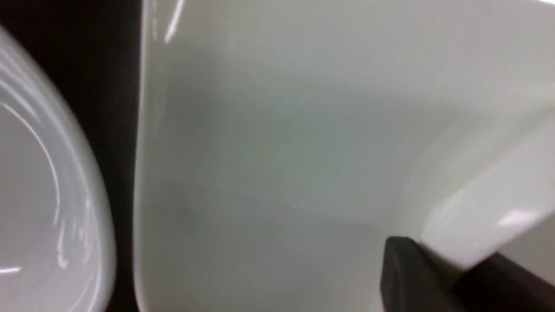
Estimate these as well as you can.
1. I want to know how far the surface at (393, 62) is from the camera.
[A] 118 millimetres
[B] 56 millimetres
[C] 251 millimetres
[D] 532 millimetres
[A] 118 millimetres
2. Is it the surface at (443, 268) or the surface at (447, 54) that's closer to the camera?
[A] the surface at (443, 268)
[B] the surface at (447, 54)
[A] the surface at (443, 268)
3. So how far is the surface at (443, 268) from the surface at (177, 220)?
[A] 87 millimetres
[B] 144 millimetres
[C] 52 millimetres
[A] 87 millimetres
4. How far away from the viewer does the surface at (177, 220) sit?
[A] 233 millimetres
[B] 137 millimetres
[B] 137 millimetres
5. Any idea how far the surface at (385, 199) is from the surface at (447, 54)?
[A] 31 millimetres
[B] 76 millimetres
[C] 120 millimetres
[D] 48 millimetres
[D] 48 millimetres
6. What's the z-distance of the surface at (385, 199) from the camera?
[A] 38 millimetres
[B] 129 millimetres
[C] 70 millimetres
[B] 129 millimetres
